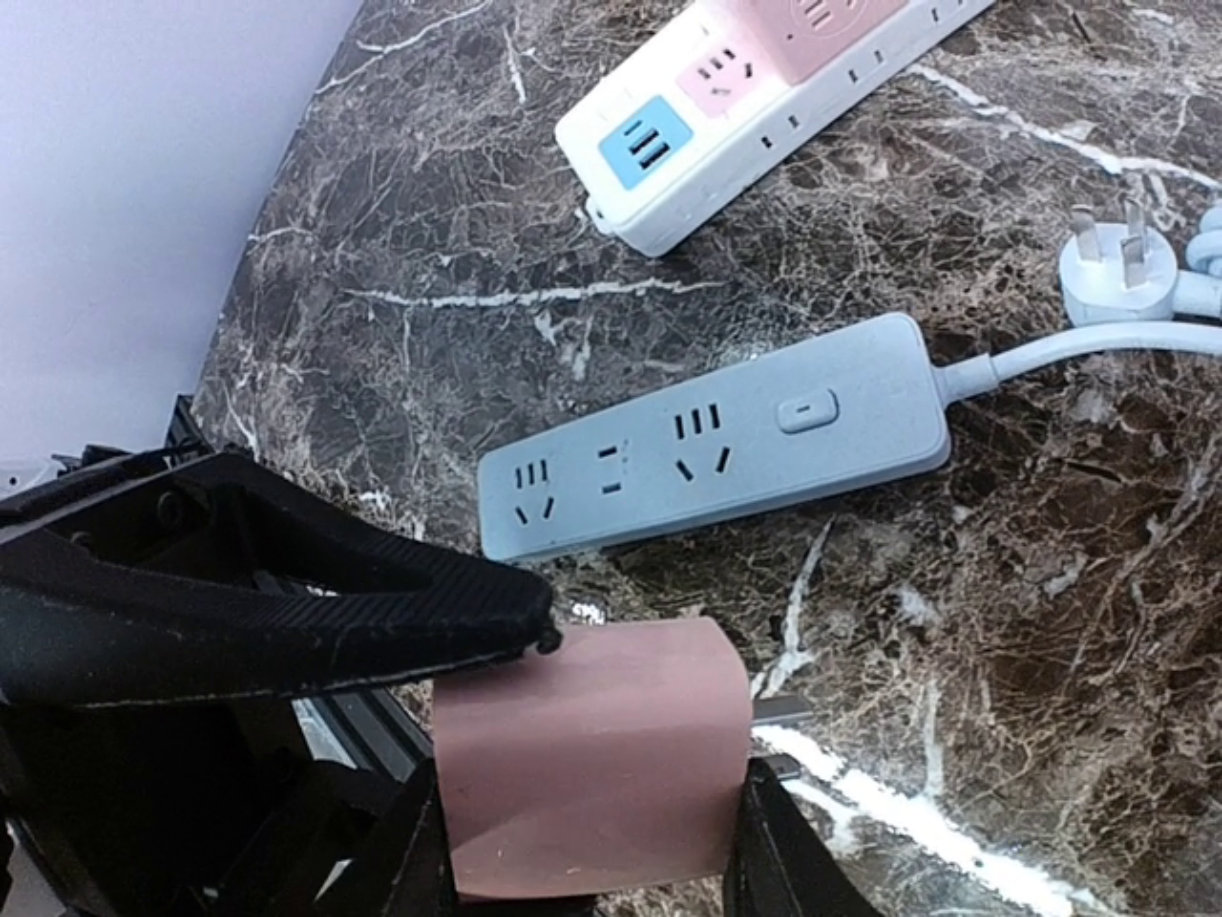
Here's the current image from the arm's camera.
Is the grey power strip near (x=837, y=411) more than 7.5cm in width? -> no
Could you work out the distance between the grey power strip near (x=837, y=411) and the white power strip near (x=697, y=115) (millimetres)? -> The direct distance between the grey power strip near (x=837, y=411) and the white power strip near (x=697, y=115) works out to 125mm.
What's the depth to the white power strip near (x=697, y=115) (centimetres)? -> Looking through the camera, the white power strip near (x=697, y=115) is about 21.8cm away.
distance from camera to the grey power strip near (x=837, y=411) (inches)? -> The grey power strip near (x=837, y=411) appears at a camera distance of 6.9in.
